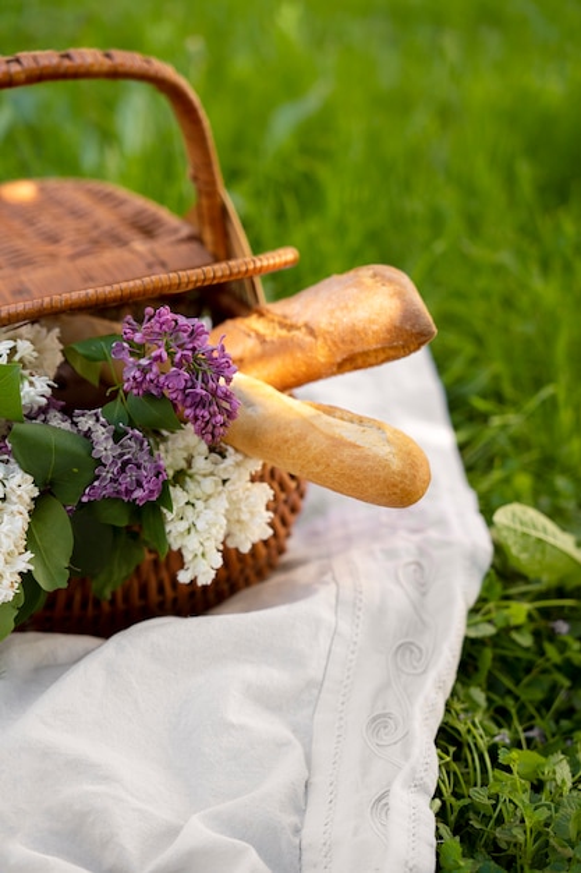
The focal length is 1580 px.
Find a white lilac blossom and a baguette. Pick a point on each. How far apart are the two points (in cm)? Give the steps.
White lilac blossom: at (211, 502), depth ≈ 122.5 cm
Baguette: at (330, 329), depth ≈ 131.5 cm
Gap in the image plane ≈ 16.9 cm
Depth gap = 131.5 − 122.5 = 9.0 cm
Distance = √(gap in the image plane² + depth gap²) = √(16.9² + 9.0²) = 19.1 cm
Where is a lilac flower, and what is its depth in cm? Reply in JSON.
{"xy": [180, 368], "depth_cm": 116.3}
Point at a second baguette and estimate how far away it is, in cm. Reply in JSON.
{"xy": [328, 445], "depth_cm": 123.3}
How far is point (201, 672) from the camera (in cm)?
126.4
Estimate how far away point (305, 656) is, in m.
1.293
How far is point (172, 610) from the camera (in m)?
1.340
